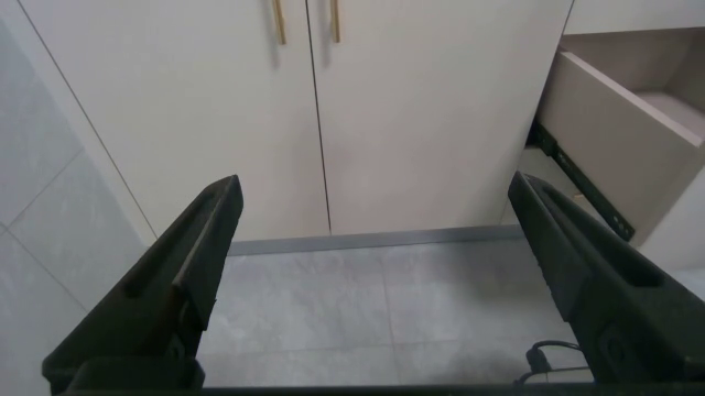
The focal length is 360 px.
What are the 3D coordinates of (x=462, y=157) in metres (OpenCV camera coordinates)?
(0.230, -0.095, 0.747)

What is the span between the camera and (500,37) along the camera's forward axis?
582mm

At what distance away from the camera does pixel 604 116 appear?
1.752 feet

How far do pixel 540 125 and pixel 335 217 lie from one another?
475mm

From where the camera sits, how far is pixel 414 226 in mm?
885

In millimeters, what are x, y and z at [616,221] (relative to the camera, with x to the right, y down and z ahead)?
(397, 28, 528)

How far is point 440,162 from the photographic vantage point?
2.465 ft

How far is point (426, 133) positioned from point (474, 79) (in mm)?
129

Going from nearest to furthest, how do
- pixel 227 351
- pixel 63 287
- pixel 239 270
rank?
pixel 63 287 → pixel 227 351 → pixel 239 270

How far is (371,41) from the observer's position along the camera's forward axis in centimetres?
57.0

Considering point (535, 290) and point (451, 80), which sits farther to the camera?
point (535, 290)

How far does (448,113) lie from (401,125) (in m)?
0.092

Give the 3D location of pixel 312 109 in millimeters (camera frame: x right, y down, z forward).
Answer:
(-73, -170, 644)

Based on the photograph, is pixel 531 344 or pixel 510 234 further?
pixel 510 234

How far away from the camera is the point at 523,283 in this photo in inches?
35.15

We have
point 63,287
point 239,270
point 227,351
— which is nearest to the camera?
point 63,287

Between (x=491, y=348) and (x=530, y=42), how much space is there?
62.1 cm

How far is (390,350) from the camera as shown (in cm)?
78.1

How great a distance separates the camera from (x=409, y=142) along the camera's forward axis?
71.0 centimetres

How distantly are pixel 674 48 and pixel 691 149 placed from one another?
1.628 ft

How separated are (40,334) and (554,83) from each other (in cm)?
94.3

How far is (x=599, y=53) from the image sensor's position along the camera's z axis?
0.719 m

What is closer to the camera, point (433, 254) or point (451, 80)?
point (451, 80)
